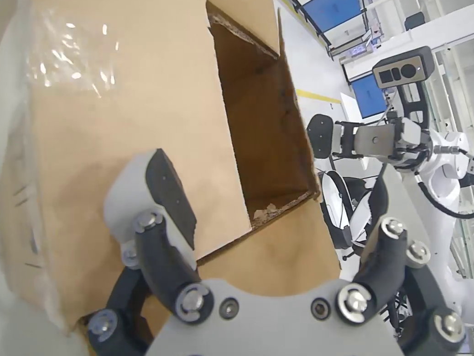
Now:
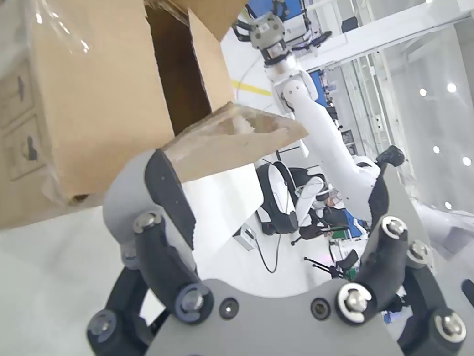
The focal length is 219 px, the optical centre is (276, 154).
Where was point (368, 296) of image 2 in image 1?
on the gripper
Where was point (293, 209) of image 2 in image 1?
[347, 223]
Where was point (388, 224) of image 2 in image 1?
on the gripper
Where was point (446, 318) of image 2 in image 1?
on the gripper
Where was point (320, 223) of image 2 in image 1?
hidden
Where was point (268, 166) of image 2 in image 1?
[322, 176]
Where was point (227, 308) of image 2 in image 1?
on the gripper
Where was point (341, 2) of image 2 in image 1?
out of view
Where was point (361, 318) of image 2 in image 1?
on the gripper
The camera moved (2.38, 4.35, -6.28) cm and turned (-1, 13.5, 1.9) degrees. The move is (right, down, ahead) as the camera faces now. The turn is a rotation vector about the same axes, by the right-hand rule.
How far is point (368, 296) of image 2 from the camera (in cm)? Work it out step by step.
Same point in image 1: it moves with the camera, so can't triangulate
Depth ≈ 5.8 cm
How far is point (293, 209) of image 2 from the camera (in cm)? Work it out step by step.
Same point in image 1: (347, 223)
Lens distortion: small
Corrected for the turn = (347, 223) rotated by (1, -13.5, -1.9) degrees = (295, 214)
Parallax in y = 214 − 209 = 5 px, too small to triangulate
Depth ≈ 221.9 cm
